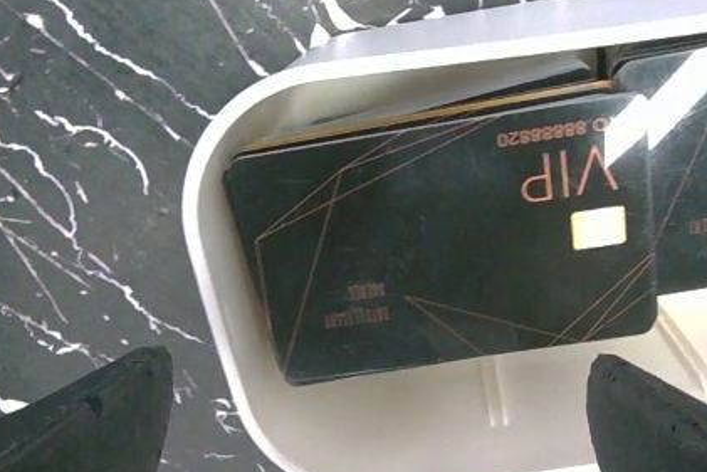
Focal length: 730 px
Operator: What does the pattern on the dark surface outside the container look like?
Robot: It has irregular white veins running across it, like marble.
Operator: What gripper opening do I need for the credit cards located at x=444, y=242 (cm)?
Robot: 5.6
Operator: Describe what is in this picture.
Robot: A white container holding dark VIP cards sits on a black marbled surface, with two dark gripper fingers showing at the bottom of the view.
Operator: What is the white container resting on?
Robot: A black marble-look surface
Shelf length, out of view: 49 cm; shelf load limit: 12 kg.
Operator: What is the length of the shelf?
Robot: 49 cm
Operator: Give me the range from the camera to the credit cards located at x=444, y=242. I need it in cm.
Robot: 15.5
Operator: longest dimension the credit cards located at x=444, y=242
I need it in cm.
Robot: 8.7
